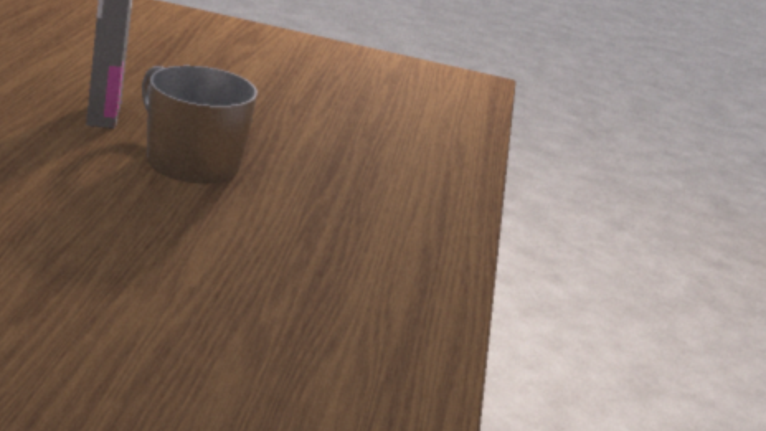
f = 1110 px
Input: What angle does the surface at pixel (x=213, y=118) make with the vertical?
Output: 1 degree
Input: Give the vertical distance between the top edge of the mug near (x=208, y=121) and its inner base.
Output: 0.06 m
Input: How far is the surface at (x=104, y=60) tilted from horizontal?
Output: 90 degrees
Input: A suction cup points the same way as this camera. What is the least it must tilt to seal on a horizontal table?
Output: 64 degrees
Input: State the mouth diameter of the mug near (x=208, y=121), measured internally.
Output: 0.08 m
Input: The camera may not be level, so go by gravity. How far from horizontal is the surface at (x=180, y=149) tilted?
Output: 85 degrees
